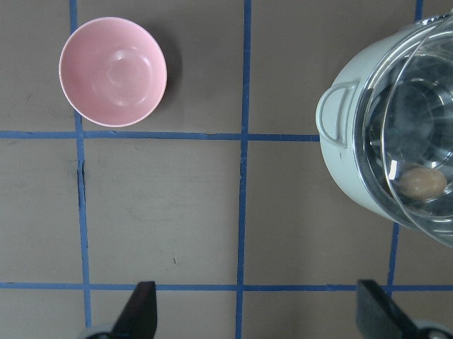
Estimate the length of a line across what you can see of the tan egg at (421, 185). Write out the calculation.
Real size ≈ 4.4 cm
Edge pixels: (421, 167), (421, 199)
Apparent size = 199 - 167 = 32 px
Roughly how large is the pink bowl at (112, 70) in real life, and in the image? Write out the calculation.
Real size ≈ 13.4 cm
Edge pixels: (73, 32), (152, 111)
Apparent size = sqrt((152 - 73)^2 + (111 - 32)^2) = 112 px
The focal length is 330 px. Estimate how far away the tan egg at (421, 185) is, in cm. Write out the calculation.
Depth = focal length * real size / apparent size = 330 * 4.4 / 32 = 45.4 cm
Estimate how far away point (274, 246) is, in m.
0.51
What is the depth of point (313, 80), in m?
0.47
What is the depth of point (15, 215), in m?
0.49
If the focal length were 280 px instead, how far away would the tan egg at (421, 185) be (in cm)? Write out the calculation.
Depth = focal length * real size / apparent size = 280 * 4.4 / 32 = 38.5 cm
